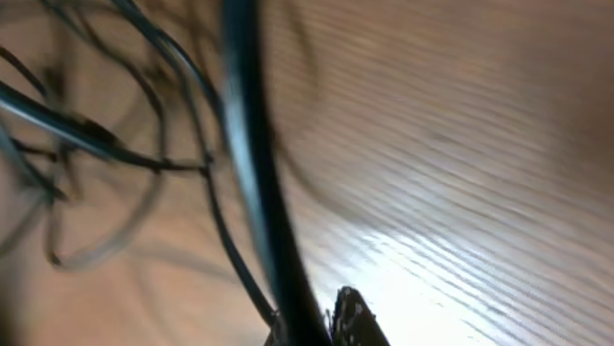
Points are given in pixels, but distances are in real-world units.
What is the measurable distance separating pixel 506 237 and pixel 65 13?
314 millimetres

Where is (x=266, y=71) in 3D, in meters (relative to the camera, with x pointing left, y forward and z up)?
(0.020, 0.218, 0.050)

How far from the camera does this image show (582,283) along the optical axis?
0.492ft

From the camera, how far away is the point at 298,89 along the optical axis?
0.209 metres

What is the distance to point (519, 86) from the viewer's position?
157 mm

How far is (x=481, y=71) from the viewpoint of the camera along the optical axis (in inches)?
6.45

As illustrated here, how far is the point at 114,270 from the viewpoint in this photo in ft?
0.974

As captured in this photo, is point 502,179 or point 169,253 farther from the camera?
point 169,253

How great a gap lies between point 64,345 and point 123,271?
0.101 metres

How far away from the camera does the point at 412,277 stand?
0.601 ft

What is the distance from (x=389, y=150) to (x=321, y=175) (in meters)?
0.035

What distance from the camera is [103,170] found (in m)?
0.297

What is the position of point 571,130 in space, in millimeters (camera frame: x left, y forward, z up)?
(-90, 149, 14)

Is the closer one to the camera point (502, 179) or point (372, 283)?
point (502, 179)

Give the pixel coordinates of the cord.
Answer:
(245,126)

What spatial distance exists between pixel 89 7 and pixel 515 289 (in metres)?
0.300

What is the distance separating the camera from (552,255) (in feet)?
0.507

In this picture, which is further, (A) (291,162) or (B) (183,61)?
(B) (183,61)
